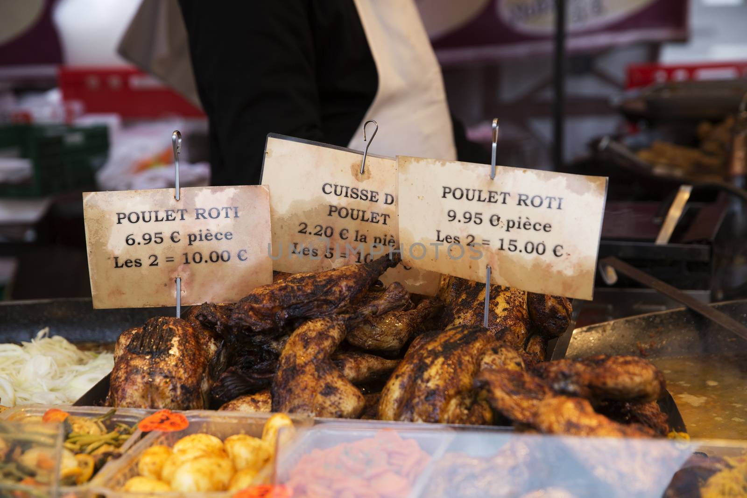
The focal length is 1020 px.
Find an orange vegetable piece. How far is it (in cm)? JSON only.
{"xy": [164, 422], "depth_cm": 90.1}
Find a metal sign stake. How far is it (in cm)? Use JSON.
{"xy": [491, 177], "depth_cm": 99.3}
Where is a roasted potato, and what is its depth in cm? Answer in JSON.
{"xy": [203, 475], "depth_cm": 82.1}
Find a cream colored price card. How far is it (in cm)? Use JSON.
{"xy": [502, 224], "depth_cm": 100.4}
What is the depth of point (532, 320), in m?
1.09
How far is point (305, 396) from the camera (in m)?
0.92
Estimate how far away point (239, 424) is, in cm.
90.9
